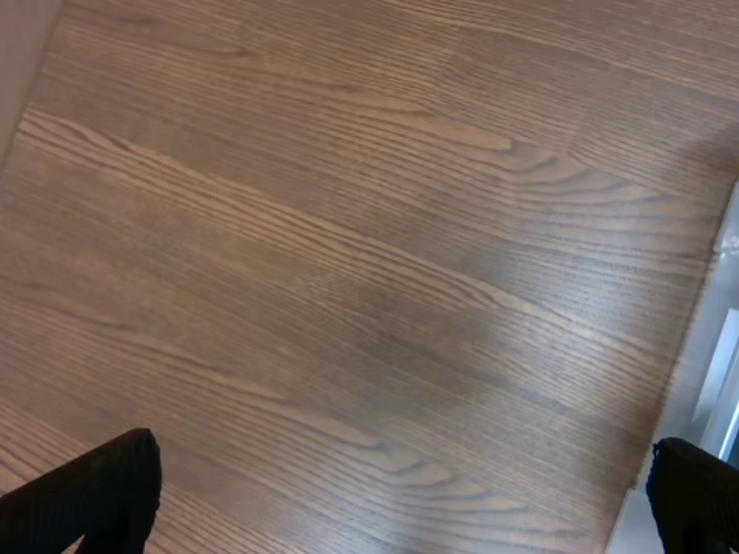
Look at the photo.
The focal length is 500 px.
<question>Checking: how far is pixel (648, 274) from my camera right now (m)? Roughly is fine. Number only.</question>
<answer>0.39</answer>
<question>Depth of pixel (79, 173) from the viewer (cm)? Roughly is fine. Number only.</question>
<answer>52</answer>
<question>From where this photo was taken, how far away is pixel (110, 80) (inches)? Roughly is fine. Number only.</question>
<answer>20</answer>
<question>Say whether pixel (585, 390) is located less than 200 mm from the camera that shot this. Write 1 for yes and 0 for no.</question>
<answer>0</answer>
